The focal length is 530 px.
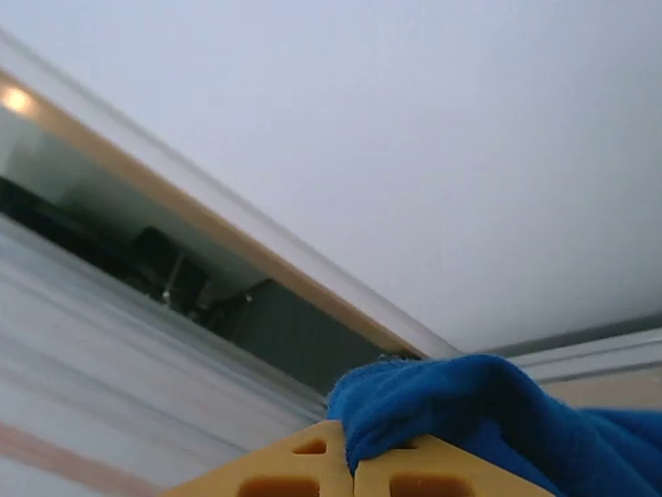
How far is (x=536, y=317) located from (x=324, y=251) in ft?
1.01

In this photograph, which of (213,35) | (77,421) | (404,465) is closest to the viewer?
(404,465)

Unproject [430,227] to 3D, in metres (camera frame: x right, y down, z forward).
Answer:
(0.121, -0.026, 0.628)

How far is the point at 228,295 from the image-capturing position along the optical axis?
4.17m

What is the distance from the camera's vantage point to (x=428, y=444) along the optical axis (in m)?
0.08

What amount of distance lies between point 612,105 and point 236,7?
0.34 meters

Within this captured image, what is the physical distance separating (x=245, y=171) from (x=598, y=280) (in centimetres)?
44.7

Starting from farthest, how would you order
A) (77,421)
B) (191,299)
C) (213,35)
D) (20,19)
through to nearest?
(191,299) > (77,421) > (20,19) > (213,35)

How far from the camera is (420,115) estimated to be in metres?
0.50

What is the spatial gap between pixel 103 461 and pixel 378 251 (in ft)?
1.71

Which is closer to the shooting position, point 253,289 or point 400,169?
point 400,169

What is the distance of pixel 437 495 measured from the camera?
72 millimetres

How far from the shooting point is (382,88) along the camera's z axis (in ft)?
1.60

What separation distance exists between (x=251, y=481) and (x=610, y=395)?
60.2cm

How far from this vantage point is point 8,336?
76.8 centimetres

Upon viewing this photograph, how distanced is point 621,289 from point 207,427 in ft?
2.22

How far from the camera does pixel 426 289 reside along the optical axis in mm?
743

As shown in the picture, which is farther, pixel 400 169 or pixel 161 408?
pixel 161 408

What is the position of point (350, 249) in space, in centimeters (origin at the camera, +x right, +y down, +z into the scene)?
(2.8, 0.2, 72.0)

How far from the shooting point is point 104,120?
646 mm

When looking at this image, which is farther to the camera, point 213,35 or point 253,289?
point 253,289

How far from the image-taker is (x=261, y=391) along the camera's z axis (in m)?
0.96

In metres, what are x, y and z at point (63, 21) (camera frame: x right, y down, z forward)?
(-0.271, -0.230, 0.543)
